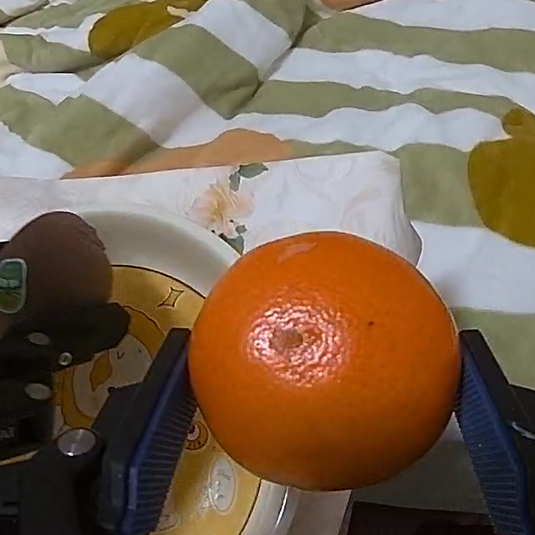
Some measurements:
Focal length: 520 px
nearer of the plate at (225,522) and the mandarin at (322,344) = mandarin
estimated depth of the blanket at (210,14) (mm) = 579
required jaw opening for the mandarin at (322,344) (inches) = 2.2
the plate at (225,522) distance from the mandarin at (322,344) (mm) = 126
